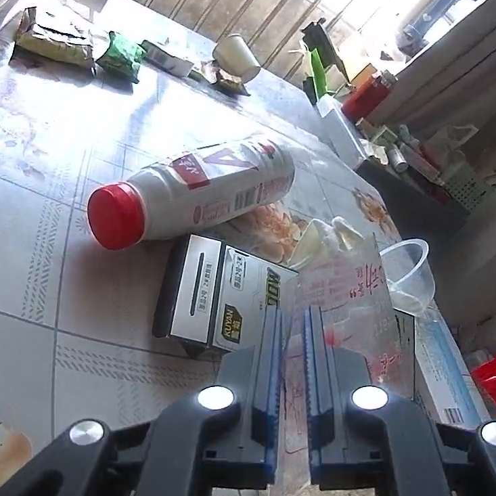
Q1. Zoomed in at the bottom of this image and scrolling up, which of the paper cup at 233,53 or the bottle at 203,187 comes into view first?
A1. the bottle

Q2. In 'the bottle at 203,187 is ___ the camera than the paper cup at 233,53', which phrase, closer to or farther from, would make the sentence wrong?
A2. farther from

